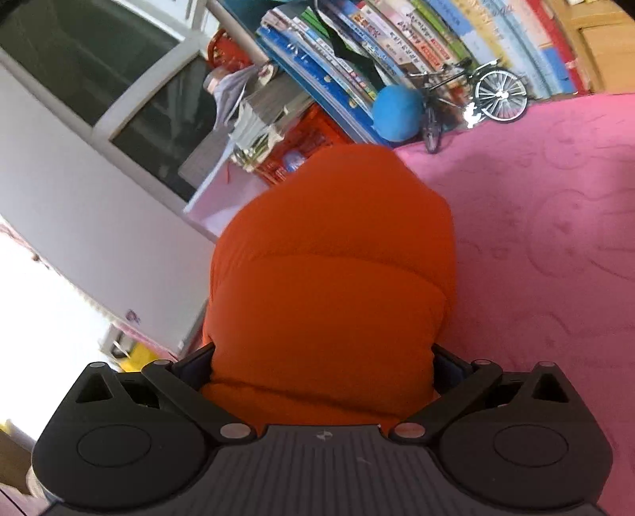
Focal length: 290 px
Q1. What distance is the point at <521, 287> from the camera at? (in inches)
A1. 6.3 in

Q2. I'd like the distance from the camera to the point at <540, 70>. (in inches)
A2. 7.7 in

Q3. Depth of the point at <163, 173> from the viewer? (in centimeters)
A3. 65.4 cm

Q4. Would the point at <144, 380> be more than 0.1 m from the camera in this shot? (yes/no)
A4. no

